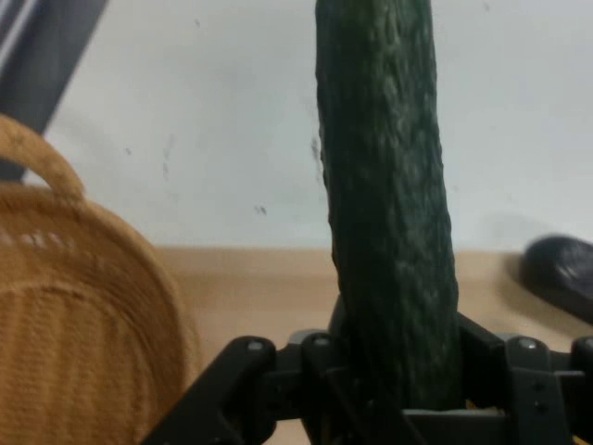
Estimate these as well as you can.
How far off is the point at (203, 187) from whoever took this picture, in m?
Depth: 0.426 meters.
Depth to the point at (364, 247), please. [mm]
133 millimeters or so.
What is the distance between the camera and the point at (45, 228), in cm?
That's 36.4 centimeters.
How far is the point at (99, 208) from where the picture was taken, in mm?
The point at (99, 208) sits about 351 millimeters away.
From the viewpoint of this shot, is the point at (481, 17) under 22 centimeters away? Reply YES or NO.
NO
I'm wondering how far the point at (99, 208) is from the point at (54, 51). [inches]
Roughly 8.1 inches.
